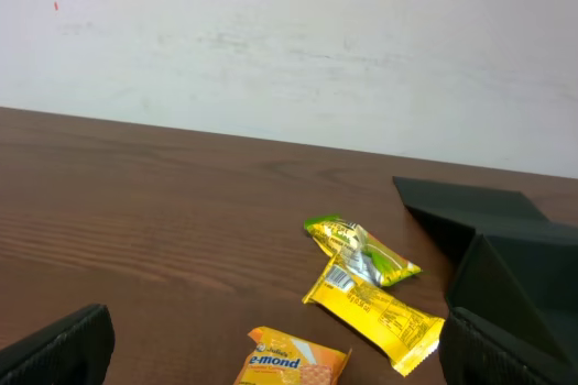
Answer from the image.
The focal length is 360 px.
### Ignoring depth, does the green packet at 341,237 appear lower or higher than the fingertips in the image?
higher

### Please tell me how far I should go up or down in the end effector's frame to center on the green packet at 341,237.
4.9 inches down

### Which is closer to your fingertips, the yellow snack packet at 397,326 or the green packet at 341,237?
the yellow snack packet

